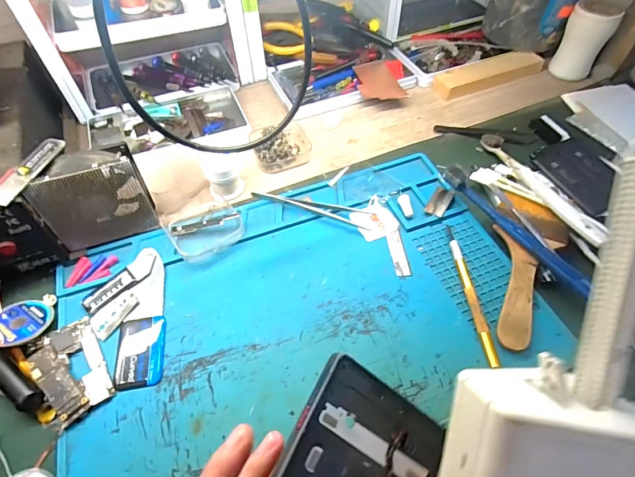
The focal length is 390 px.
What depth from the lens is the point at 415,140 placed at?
45.4 cm

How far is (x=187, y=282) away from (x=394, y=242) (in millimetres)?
189

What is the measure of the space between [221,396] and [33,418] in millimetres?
135

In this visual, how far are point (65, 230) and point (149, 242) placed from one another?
6.6cm

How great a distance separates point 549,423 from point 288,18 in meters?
0.567

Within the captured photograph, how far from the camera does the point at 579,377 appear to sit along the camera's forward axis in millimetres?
161

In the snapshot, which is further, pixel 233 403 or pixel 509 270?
pixel 509 270

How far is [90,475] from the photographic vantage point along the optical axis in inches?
9.91

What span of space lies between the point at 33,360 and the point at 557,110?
59.9 cm

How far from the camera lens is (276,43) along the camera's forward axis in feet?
1.689

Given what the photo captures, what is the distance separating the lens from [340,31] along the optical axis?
52.5cm

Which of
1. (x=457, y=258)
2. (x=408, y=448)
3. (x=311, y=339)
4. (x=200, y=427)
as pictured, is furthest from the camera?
(x=457, y=258)

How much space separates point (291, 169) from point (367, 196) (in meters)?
0.095

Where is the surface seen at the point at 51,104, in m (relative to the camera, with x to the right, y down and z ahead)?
(-0.308, -0.156, 0.446)

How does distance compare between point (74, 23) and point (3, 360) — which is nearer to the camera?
point (3, 360)

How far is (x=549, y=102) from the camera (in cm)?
49.8

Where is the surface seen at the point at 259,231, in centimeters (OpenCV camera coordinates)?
(-5.6, -0.6, 36.7)

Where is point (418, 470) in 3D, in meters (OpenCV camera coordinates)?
(0.048, 0.112, 0.185)

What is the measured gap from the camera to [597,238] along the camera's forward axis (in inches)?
12.17

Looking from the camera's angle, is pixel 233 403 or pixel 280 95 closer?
pixel 233 403

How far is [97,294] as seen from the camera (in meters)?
0.324

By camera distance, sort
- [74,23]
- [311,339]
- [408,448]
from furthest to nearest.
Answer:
1. [74,23]
2. [311,339]
3. [408,448]

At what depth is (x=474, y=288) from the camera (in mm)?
330
